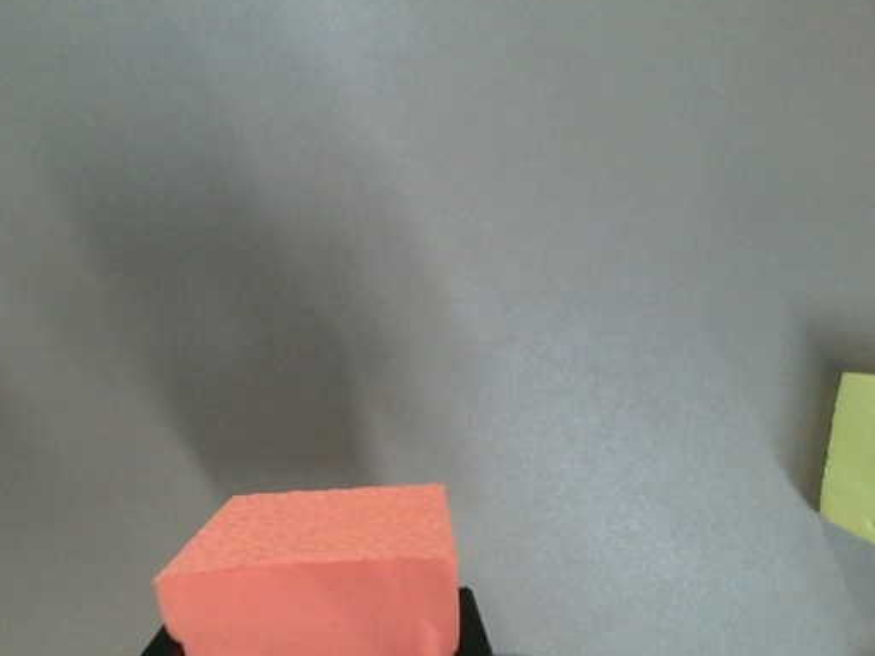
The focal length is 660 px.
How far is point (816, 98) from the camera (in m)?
0.25
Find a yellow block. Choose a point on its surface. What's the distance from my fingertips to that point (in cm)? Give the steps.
Where the fingertips would meet: at (329, 615), depth ≈ 16.4 cm
Yellow block: at (869, 491), depth ≈ 23.5 cm
Ahead = object depth − fingertip depth = 23.5 − 16.4 = 7.1 cm
Right of the fingertips ≈ 18.9 cm
Down from the fingertips ≈ -1.8 cm
Distance = √(ahead² + right² + down²) = √(7.1² + 18.9² + (-1.8)²) = 20.3 cm
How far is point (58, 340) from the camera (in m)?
0.28
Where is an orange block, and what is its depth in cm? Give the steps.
Position in the image: (310, 610)
Edge pixels: (170, 633), (457, 633)
Span in the image = 457 − 170 = 287 px
Physical span ≈ 5.7 cm
Depth = focal length × physical span / span in the image = 660 × 5.7 / 287 = 13.1 cm
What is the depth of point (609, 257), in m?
0.26
